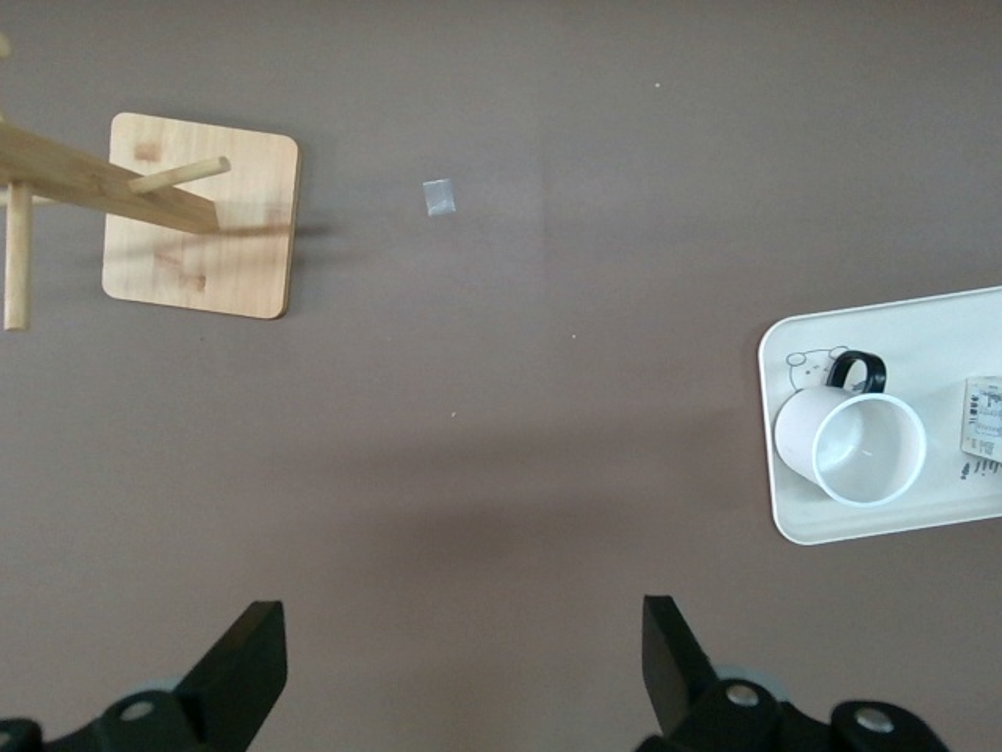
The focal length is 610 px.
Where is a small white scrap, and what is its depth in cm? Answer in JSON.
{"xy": [440, 199], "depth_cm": 54.7}
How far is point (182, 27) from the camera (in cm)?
52.7
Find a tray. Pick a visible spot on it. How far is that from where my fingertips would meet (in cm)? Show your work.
Where the fingertips would meet: at (467, 612), depth ~ 16.4 cm
Tray: at (941, 340), depth ~ 56.9 cm
Ahead = object depth - fingertip depth = 56.9 - 16.4 = 40.5 cm
Right of the fingertips ~ 42.3 cm
Down from the fingertips ~ -10.2 cm
Distance = sqrt(ahead**2 + right**2 + down**2) = sqrt(40.5**2 + 42.3**2 + (-10.2)**2) = 59.4 cm
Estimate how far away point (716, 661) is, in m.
0.601
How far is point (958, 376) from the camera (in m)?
0.574
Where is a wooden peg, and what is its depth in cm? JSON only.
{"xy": [207, 168], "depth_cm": 38.3}
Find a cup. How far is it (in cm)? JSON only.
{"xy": [857, 445], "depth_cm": 57.9}
